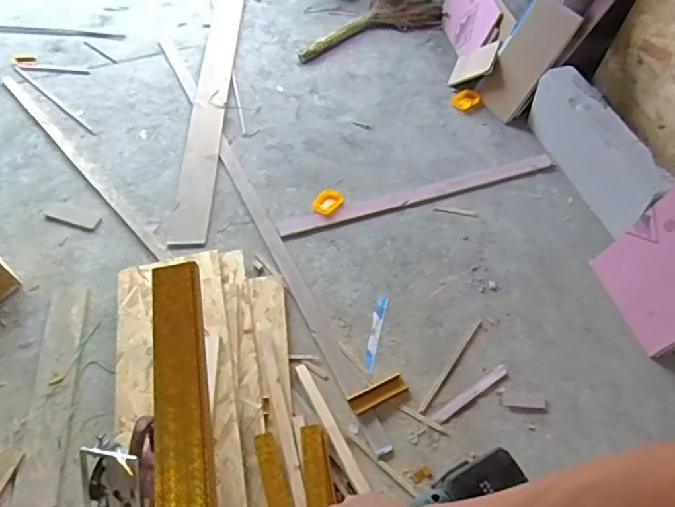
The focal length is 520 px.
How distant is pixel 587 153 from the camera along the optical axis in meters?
1.67

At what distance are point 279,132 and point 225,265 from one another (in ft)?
2.24

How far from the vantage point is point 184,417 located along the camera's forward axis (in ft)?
1.77

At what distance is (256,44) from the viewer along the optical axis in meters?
2.44

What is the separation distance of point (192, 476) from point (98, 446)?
79.9 cm

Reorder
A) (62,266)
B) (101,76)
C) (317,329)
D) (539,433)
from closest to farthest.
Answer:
1. (539,433)
2. (317,329)
3. (62,266)
4. (101,76)

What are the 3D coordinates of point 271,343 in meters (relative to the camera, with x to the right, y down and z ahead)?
(-0.186, 0.254, 1.470)

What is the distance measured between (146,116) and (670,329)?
198.7cm

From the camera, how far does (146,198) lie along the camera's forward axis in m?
1.84

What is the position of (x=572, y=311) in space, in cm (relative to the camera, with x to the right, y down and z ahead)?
(69.0, 17.0, 153.2)

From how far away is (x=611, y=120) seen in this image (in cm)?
162.5

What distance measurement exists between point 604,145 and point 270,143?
3.775ft

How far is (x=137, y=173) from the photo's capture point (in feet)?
6.34

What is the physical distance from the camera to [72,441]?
1346 millimetres

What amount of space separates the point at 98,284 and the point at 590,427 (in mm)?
1477

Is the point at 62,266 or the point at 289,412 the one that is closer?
the point at 289,412

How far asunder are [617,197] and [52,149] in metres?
2.02

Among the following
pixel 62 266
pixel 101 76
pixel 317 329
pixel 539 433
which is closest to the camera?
pixel 539 433

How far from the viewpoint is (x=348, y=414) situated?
53.60 inches

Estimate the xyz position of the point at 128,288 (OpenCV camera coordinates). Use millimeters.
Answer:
(-623, 106, 1558)

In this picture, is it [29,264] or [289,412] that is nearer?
[289,412]

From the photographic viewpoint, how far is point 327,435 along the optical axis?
133.4cm

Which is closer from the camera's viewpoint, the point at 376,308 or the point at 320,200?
the point at 376,308
